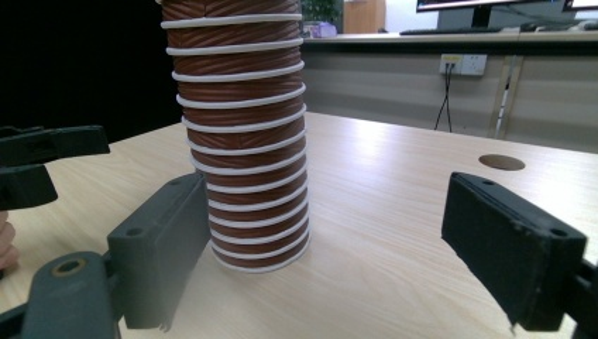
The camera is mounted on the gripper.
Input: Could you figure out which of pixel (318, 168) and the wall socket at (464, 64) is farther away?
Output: the wall socket at (464, 64)
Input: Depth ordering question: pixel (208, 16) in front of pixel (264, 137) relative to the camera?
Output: yep
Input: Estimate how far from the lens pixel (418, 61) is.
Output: around 1.382 m
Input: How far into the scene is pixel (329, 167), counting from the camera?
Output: around 0.396 m
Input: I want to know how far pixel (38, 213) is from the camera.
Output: around 0.332 m
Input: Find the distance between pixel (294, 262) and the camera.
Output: around 0.241 m
